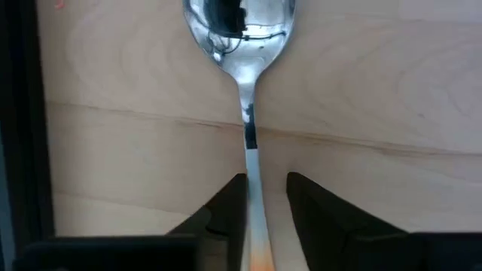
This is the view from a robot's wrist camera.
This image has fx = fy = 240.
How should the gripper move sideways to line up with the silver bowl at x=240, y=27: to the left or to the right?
left
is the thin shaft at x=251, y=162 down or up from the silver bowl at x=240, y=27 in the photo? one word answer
down
